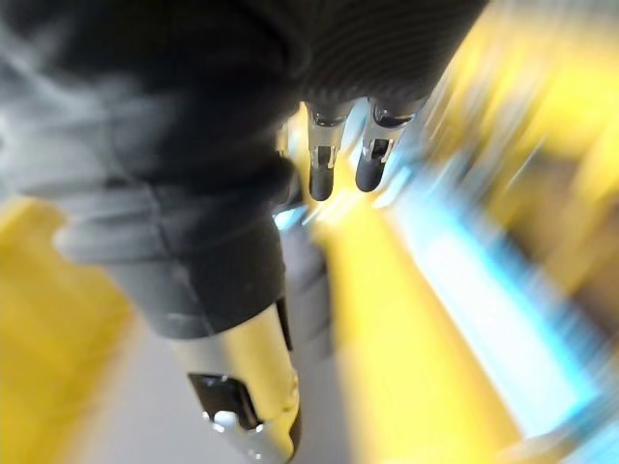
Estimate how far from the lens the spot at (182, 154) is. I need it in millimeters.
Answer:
Approximately 56 mm.
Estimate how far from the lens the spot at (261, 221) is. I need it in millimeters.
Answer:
Approximately 70 mm.
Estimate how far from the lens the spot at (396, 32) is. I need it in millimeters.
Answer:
Approximately 57 mm.
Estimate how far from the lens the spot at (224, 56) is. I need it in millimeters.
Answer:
Approximately 48 mm.
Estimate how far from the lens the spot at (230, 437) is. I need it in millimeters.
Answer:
Approximately 109 mm.
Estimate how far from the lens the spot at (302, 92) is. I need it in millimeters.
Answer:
Approximately 62 mm.
